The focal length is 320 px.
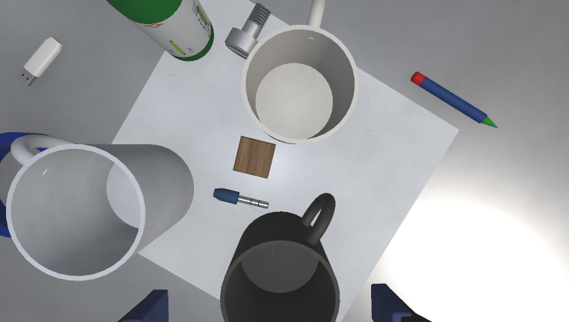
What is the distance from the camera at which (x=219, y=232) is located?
0.32 meters

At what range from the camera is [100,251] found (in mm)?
243

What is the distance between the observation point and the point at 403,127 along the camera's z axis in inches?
12.39

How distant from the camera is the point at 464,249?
1.056ft

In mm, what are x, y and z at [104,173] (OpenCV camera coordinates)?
(-166, 11, 299)

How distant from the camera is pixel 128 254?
7.93 inches

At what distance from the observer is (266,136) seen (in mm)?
313

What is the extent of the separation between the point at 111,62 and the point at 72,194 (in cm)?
13.1

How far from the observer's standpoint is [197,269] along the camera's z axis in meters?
0.32

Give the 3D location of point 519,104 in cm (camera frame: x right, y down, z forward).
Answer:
(22.8, -5.4, 31.6)

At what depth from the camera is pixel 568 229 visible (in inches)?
12.70

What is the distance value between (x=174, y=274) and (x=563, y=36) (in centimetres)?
44.2

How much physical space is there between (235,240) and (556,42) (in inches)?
14.36

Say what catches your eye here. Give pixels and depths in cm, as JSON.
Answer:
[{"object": "bolt", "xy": [248, 32], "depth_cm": 28.5}, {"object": "plug", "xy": [235, 198], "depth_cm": 30.3}, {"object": "block", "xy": [254, 157], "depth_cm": 28.2}, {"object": "pen", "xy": [451, 99], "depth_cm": 30.4}, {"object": "mug", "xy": [282, 270], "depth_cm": 31.6}]

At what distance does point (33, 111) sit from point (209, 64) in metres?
0.17
